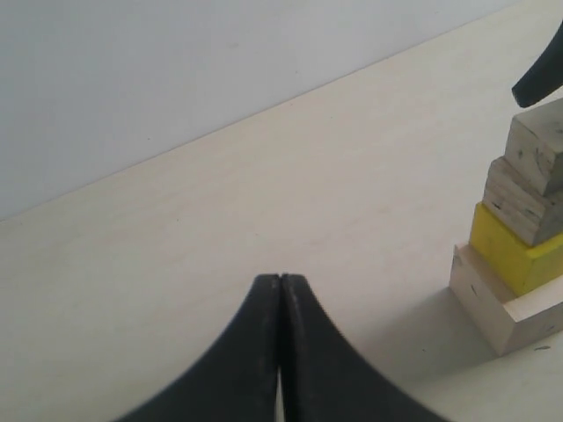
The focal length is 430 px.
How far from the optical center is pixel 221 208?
1.939ft

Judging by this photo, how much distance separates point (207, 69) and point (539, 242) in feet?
1.563

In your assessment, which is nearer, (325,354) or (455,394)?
(325,354)

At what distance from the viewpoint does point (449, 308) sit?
0.437m

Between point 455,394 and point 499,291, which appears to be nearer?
point 499,291

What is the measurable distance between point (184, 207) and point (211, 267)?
0.116 m

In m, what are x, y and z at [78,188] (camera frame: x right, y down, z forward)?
(-0.316, -0.004, 0.685)

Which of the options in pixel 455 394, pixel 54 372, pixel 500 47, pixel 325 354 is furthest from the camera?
pixel 500 47

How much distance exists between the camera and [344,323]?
0.450m

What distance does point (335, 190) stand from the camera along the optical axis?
1.862 feet

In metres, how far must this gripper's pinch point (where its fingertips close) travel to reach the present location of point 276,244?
0.415

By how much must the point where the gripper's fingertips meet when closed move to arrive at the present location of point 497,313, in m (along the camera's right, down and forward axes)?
(0.182, 0.071, 0.249)

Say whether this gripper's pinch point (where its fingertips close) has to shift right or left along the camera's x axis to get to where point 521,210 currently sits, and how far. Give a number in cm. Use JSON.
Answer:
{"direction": "right", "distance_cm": 16.4}

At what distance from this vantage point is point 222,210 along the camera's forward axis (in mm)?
588

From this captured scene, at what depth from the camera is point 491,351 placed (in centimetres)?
40.4

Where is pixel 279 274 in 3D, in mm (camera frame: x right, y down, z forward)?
(-1, 97, 505)

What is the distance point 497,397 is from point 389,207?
0.226m

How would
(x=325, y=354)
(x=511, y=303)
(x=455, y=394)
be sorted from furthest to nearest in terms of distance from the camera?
(x=455, y=394) → (x=511, y=303) → (x=325, y=354)

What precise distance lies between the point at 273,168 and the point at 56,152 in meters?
0.313

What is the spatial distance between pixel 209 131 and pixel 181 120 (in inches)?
1.99

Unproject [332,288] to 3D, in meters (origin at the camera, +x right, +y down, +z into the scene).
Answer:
(0.059, 0.108, 0.478)

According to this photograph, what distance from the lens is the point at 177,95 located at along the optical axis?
63.6cm

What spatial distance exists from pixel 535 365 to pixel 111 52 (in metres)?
0.581

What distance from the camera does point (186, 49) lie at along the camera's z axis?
593mm

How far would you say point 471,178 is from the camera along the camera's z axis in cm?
53.1

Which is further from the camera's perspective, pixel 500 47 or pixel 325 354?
pixel 500 47

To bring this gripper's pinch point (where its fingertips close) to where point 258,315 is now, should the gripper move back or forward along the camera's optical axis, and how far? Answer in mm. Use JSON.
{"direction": "back", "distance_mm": 28}
